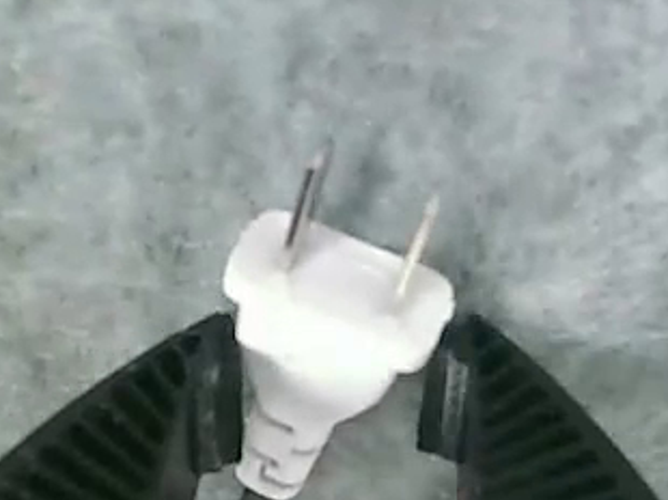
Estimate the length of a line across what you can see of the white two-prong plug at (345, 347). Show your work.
True size ≈ 2.2 cm
Edges: (244, 355), (436, 341)
Size in the image = √((436 - 244)² + (355 - 341)²) = 193 px
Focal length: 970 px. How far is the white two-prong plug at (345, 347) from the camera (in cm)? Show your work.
Depth = focal length × true size / size in the image = 970 × 2.2 / 193 = 11.1 cm
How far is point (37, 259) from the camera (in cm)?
12.0
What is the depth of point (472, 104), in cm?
10.4
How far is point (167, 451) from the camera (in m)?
0.102
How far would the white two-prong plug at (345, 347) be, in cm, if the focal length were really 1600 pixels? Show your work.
Depth = focal length × true size / size in the image = 1600 × 2.2 / 193 = 18.2 cm
